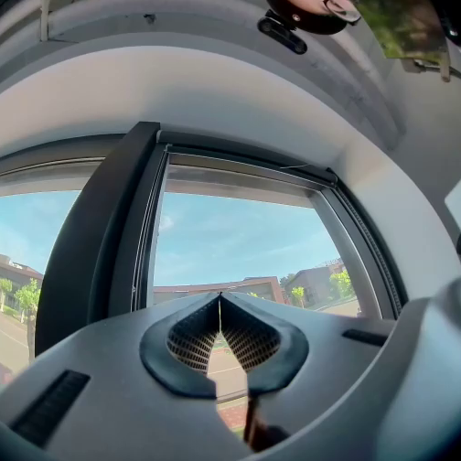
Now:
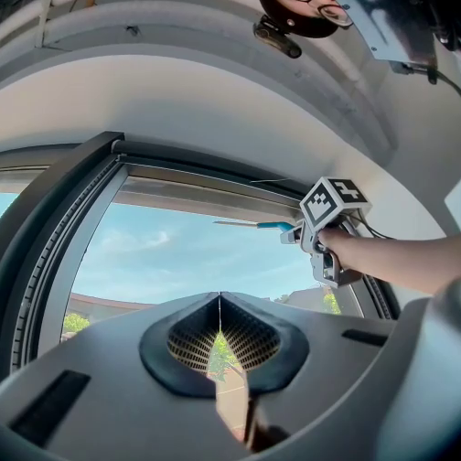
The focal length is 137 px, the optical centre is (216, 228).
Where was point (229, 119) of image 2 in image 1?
[259, 110]
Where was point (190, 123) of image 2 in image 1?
[225, 114]
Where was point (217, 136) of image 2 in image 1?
[248, 126]
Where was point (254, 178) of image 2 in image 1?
[282, 165]
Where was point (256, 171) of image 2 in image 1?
[282, 157]
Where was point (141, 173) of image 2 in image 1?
[182, 161]
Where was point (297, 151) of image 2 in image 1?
[316, 138]
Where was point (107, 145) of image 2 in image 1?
[153, 136]
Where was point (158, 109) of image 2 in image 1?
[195, 100]
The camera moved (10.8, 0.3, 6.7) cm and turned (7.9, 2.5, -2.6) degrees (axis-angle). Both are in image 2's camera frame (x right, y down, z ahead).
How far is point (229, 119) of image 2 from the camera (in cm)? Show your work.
In image 1: (259, 110)
Lens distortion: too large to triangulate
Depth by eye ≈ 36.9 cm
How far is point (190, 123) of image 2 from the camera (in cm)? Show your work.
In image 1: (225, 114)
Lens distortion: too large to triangulate
Depth by eye ≈ 36.8 cm
